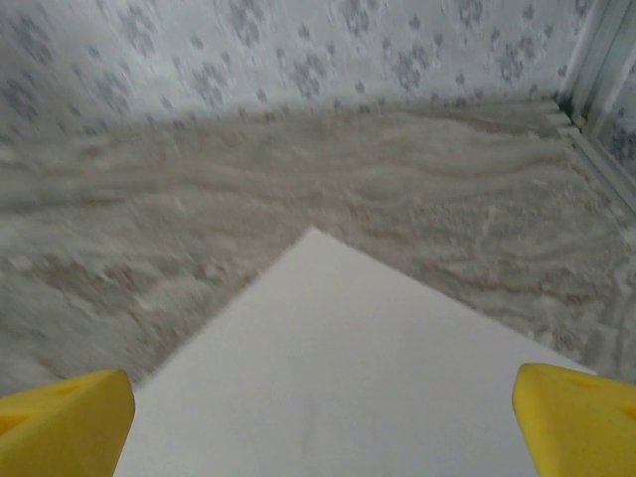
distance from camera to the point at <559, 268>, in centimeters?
27.2

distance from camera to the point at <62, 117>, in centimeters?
47.3

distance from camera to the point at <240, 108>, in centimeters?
46.6

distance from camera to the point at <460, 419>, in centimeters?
20.9

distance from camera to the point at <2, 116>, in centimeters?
47.1

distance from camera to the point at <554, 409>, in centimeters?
7.9

